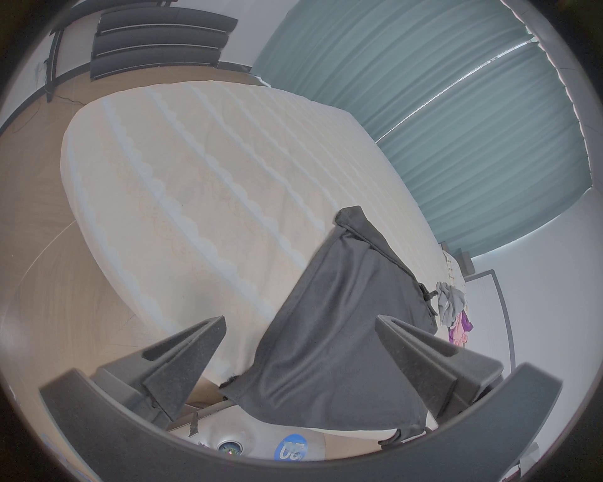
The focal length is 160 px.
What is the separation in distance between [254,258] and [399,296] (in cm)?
34.2

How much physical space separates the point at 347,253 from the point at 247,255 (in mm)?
167

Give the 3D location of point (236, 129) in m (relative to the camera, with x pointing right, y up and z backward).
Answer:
(-0.108, 0.188, -0.230)

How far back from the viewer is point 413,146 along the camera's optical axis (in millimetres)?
1156

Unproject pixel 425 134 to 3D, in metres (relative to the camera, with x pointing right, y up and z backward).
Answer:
(1.085, 0.934, -1.045)

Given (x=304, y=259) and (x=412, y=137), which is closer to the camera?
(x=304, y=259)

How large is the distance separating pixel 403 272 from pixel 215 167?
48.8 centimetres

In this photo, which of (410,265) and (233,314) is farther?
(410,265)

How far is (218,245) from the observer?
6.13 inches

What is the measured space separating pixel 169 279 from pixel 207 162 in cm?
14.7

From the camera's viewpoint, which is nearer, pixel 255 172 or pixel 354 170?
pixel 255 172

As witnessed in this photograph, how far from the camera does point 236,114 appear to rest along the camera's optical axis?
0.798 ft

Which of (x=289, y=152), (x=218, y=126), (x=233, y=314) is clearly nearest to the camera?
(x=233, y=314)

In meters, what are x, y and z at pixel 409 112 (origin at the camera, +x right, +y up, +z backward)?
(0.933, 1.104, -1.003)

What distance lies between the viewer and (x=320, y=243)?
0.245 m

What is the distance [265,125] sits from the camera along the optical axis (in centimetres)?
28.4

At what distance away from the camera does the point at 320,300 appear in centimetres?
20.0

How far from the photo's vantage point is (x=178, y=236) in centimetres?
13.4

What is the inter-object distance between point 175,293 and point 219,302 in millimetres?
41

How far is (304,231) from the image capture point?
0.774 feet

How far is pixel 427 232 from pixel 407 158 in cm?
78.7

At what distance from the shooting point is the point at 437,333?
1.576 ft

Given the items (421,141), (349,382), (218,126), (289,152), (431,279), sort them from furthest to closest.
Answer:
1. (421,141)
2. (431,279)
3. (289,152)
4. (218,126)
5. (349,382)
